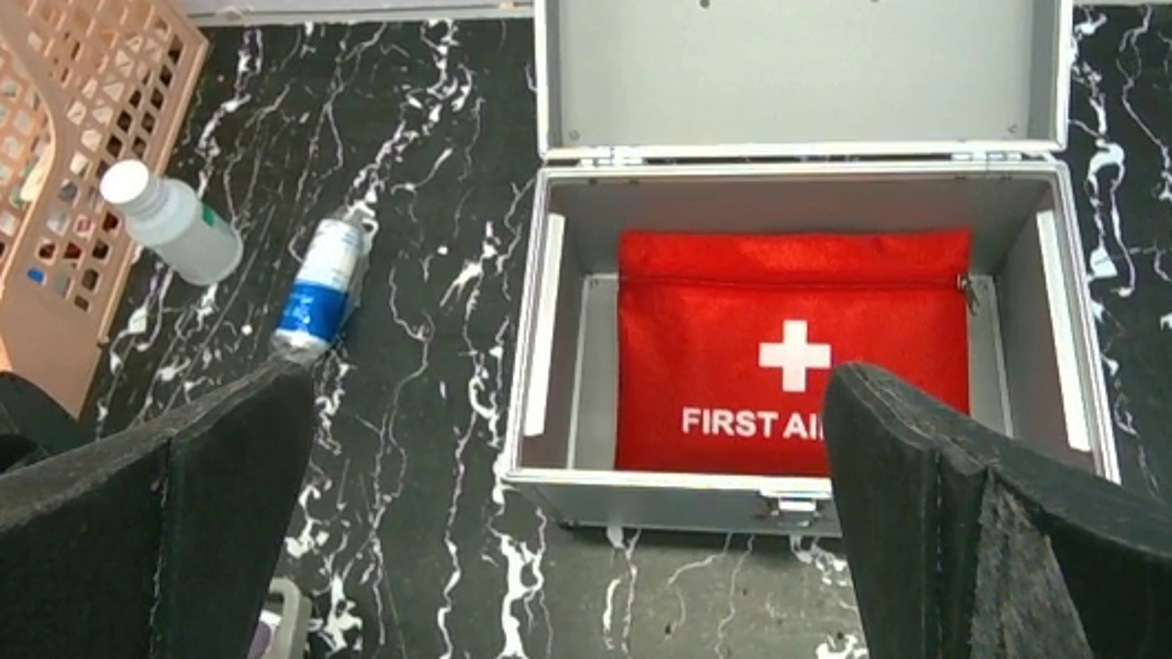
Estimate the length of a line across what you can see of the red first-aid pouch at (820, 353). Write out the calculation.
Actual span ≈ 18.1 cm
Opposite edges: (620, 353), (967, 353)
Span in pixels = 967 - 620 = 347 px
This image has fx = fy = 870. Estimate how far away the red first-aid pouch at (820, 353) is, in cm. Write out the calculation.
Distance from the camera = focal length * actual span / span in pixels = 870 * 18.1 / 347 = 45.4 cm
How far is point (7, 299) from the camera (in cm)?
49.4
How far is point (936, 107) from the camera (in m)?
0.445
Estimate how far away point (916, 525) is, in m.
0.106
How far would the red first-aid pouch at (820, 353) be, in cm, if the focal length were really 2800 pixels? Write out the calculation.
Distance from the camera = focal length * actual span / span in pixels = 2800 * 18.1 / 347 = 146.1 cm
